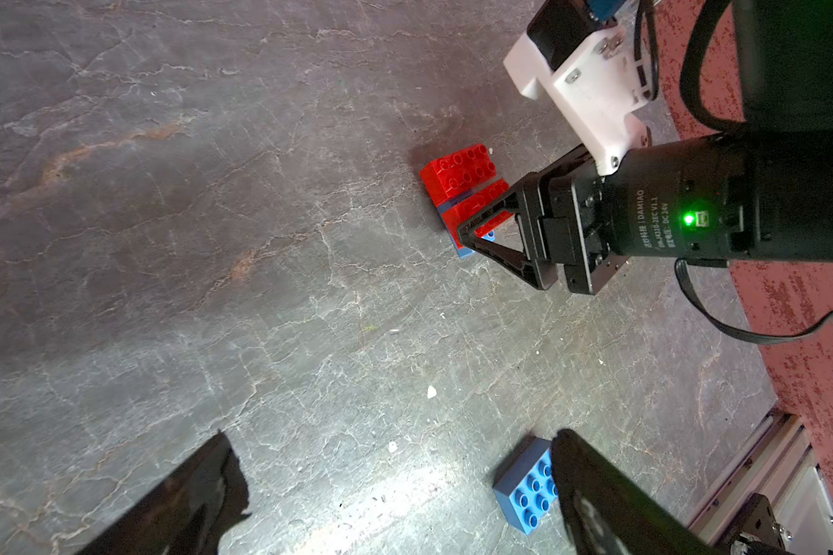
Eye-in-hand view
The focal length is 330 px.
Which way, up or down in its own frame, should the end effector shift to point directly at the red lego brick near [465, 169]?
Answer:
up
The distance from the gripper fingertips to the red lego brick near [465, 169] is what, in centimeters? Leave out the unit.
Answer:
23.1
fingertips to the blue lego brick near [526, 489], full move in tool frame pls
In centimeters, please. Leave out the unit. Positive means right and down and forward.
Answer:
(+10.6, +17.8, +9.2)
